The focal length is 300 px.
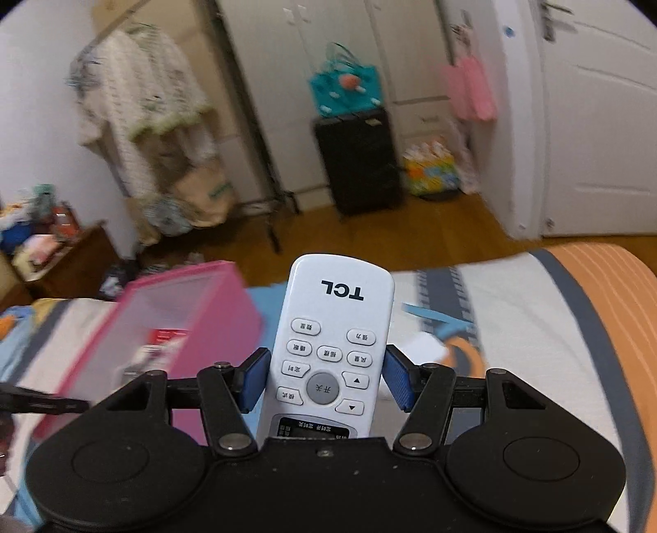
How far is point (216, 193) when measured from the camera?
147.0cm

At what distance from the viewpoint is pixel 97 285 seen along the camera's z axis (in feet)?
3.46

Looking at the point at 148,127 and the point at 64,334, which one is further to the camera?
the point at 148,127

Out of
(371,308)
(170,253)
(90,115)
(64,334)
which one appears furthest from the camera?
(170,253)

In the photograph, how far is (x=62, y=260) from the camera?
886mm

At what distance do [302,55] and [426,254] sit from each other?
1115mm

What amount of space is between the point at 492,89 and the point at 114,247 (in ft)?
5.65

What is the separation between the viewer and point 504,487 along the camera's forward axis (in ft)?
0.12

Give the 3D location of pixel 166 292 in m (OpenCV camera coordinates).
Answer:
(-0.230, 0.012, 0.403)

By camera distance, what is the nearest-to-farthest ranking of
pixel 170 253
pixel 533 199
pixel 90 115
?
pixel 533 199, pixel 90 115, pixel 170 253

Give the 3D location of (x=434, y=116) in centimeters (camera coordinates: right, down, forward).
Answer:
(57.6, -88.0, 134.3)

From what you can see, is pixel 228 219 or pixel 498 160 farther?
pixel 228 219

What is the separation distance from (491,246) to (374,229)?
1.763 ft

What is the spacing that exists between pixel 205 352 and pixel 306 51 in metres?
1.48

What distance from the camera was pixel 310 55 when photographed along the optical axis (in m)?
1.17

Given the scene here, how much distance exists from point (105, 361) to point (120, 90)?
1238mm

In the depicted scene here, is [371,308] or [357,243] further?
[357,243]

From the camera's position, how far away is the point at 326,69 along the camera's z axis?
1206 mm

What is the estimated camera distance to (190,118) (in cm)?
125.8

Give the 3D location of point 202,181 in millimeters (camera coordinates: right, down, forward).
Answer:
(-621, -525, 1408)

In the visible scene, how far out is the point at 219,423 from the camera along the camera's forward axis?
0.206ft

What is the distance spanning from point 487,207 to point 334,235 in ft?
2.53

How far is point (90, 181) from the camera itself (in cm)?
129.7
